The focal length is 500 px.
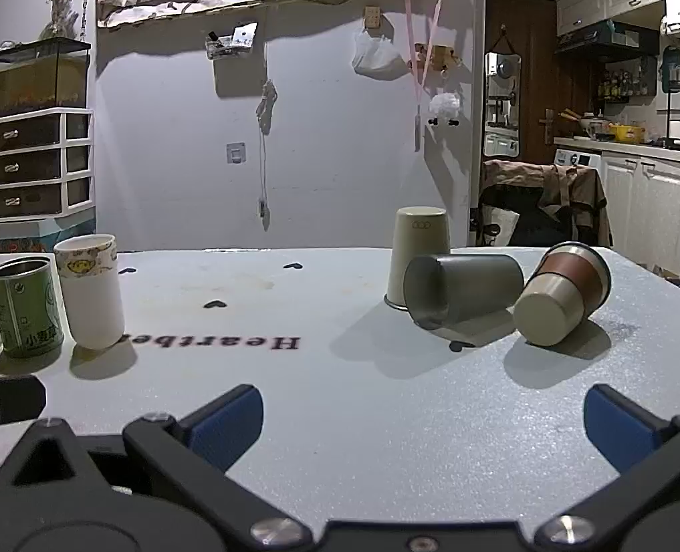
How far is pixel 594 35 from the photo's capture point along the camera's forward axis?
2.477 m

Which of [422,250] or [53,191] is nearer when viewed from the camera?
[422,250]

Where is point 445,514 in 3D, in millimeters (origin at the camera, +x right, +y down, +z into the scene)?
(52, 128, 239)

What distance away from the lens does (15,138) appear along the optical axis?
1.114 meters

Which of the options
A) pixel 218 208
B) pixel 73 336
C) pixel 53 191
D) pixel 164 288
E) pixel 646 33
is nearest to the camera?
pixel 73 336

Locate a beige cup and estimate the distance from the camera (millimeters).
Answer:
[418,251], 517 millimeters

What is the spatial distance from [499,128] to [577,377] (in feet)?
10.612

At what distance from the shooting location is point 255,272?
2.220 ft

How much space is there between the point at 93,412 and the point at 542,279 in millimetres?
399

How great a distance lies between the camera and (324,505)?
0.831 ft

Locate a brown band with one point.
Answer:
[577,274]

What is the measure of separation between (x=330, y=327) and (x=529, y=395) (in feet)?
0.698

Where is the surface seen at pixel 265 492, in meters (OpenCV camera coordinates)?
(-0.046, 0.123, 0.264)

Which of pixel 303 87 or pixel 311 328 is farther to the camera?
pixel 303 87

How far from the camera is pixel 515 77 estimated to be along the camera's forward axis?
10.330ft

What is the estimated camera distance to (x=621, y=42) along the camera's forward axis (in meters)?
2.373

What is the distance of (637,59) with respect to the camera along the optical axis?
259.6 centimetres

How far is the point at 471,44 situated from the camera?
1213mm

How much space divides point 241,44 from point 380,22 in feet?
1.229

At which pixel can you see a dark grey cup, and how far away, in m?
[462,290], 0.449 m
